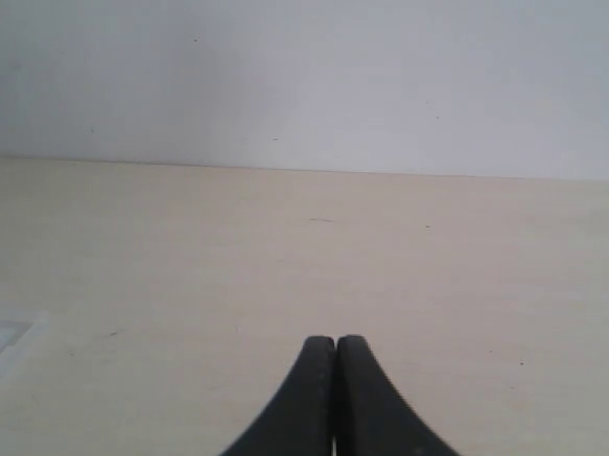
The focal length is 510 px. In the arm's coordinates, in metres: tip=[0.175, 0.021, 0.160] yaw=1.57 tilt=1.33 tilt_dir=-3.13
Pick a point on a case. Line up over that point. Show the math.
Case: pixel (16, 336)
Where the gripper would land: below the image
Offset right in the image ~ -0.249 m
Offset up in the image ~ 0.211 m
Image right, in the arm's axes = (cos(yaw), sin(yaw)) = (cos(1.57), sin(1.57)) = (0.001, 1.000)
Image up, in the arm's axes = (-sin(yaw), cos(yaw)) = (-1.000, 0.001)
Move = offset right * image right + offset up * image up = -0.249 * (0.001, 1.000) + 0.211 * (-1.000, 0.001) = (-0.211, -0.249) m
New position = tip + move = (0.175, 0.021) + (-0.211, -0.249) = (-0.036, -0.228) m
Distance to move = sqrt((-0.211)**2 + (-0.249)**2) = 0.326 m
Lined up before the move (within 0.02 m)? 0.326 >= 0.02, so no
